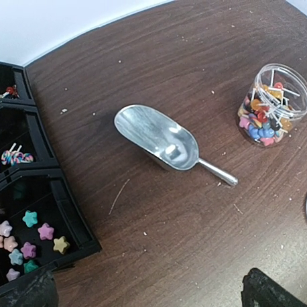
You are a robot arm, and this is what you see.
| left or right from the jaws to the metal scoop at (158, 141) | Right. |
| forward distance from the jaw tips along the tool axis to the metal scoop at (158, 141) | 21.5 centimeters. |
